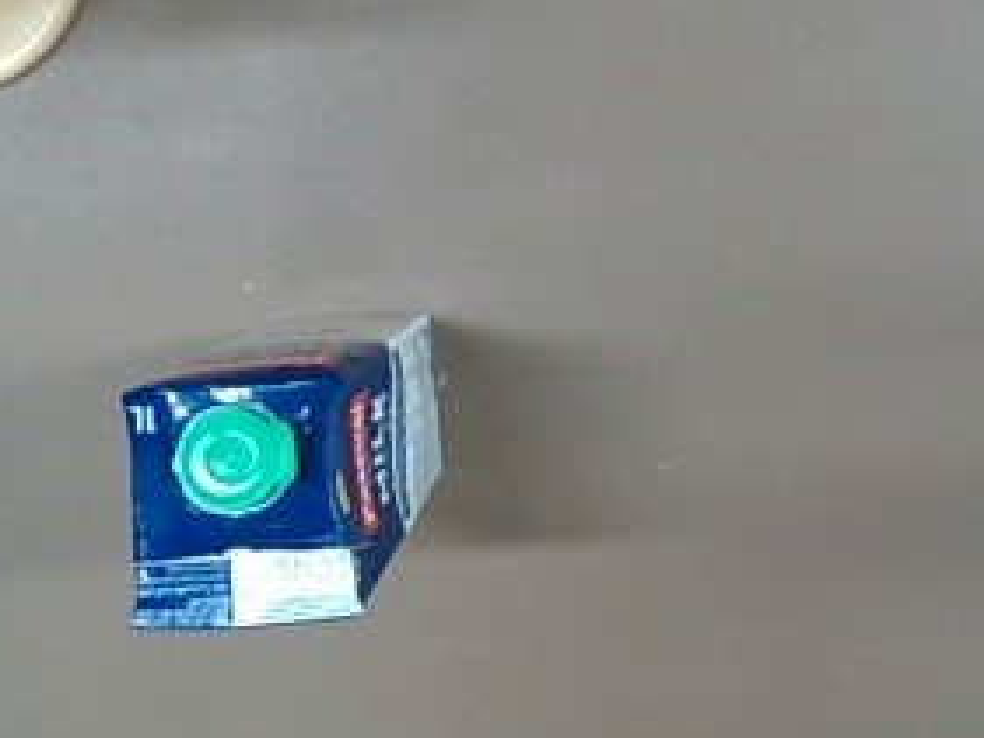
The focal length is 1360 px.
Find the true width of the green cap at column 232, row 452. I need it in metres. 0.036 m.
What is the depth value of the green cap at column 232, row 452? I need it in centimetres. 39.8 cm.
